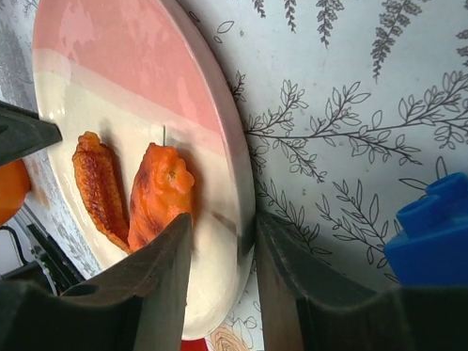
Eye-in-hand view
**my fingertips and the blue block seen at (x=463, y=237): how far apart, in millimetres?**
About 95 millimeters.

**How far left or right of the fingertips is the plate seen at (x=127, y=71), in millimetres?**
Left: 47 millimeters.

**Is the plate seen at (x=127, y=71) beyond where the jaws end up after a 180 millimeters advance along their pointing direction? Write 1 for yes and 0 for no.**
0

